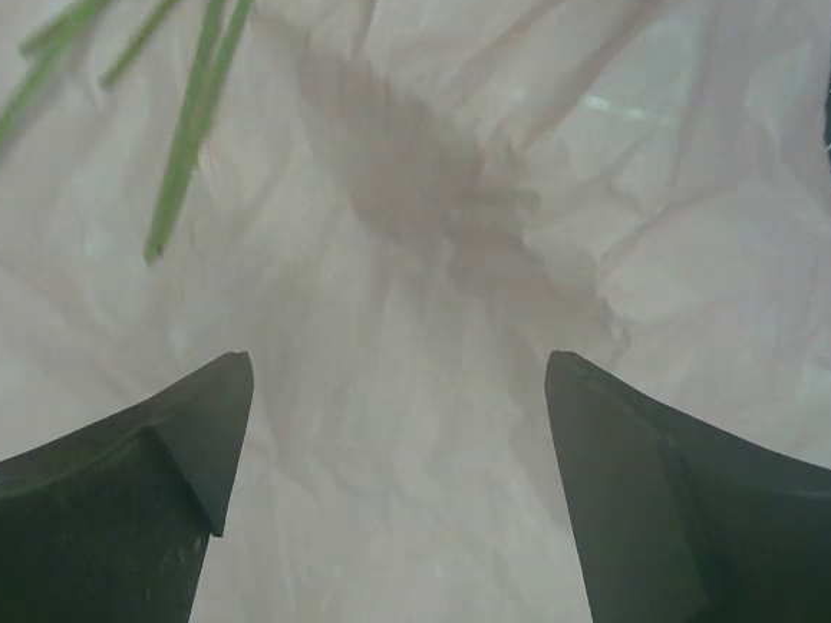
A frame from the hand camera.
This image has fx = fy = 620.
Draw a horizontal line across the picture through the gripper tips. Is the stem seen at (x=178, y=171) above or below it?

above

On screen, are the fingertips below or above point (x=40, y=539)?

above

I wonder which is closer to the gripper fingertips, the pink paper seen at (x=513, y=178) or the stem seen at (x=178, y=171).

pink paper

